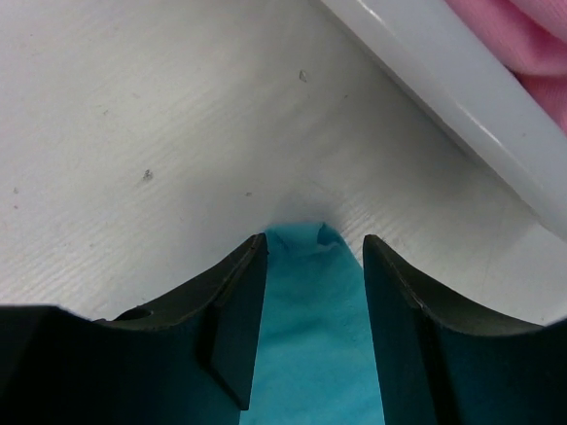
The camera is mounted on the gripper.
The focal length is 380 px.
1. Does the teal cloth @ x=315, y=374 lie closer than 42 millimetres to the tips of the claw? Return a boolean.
False
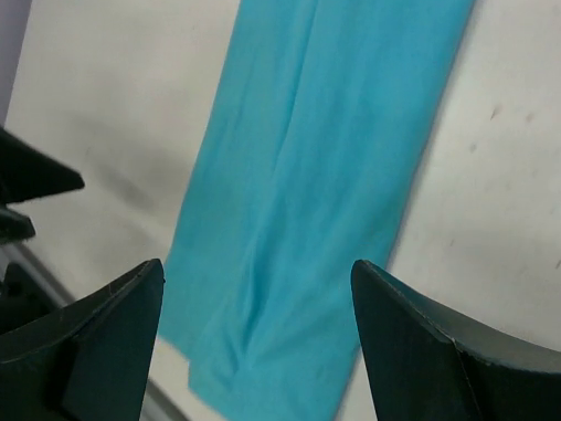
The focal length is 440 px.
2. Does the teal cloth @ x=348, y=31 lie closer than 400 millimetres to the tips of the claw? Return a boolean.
True
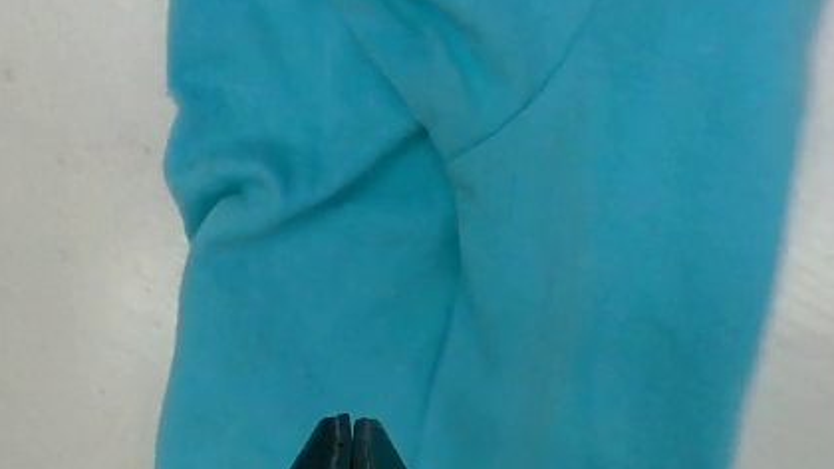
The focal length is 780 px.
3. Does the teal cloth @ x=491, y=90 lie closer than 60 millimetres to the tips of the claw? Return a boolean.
False
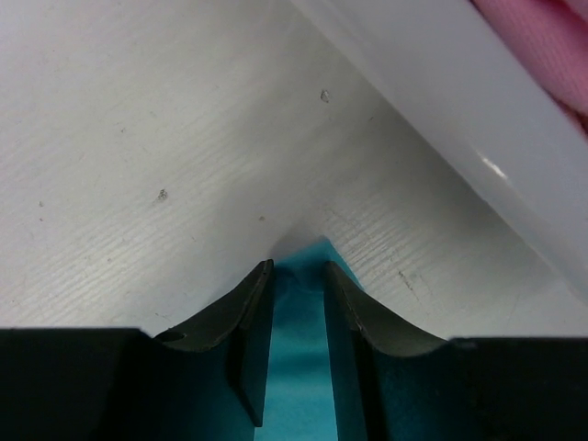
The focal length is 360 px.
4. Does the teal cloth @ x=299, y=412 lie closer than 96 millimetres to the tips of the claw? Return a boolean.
True
